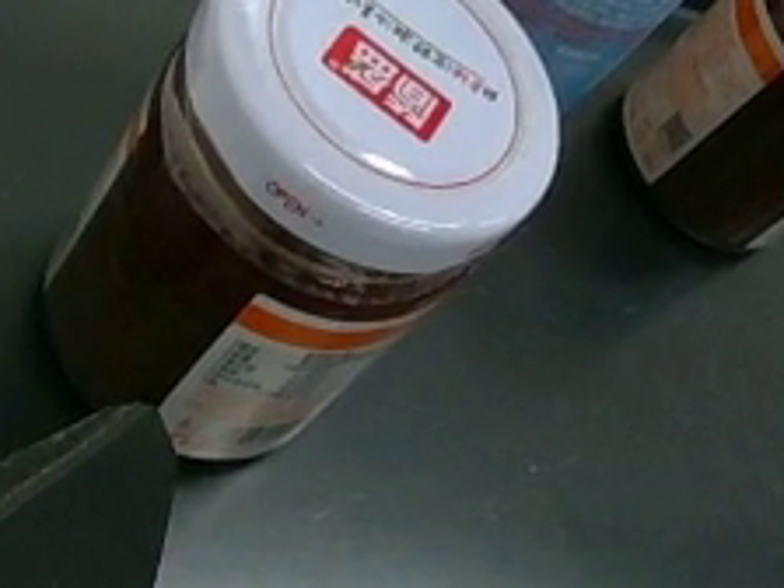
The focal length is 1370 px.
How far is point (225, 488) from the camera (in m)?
0.271
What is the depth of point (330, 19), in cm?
21.2
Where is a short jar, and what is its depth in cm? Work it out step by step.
Location: (348, 127)
Endpoints: (144, 106), (449, 285)
Size in pixels = √((449 − 144)² + (285 − 106)²) = 354 px
True size ≈ 5.6 cm
Depth = focal length × true size / size in pixels = 1370 × 5.6 / 354 = 21.7 cm
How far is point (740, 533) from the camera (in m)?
0.343
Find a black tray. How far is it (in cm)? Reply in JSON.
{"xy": [533, 537], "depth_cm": 30.7}
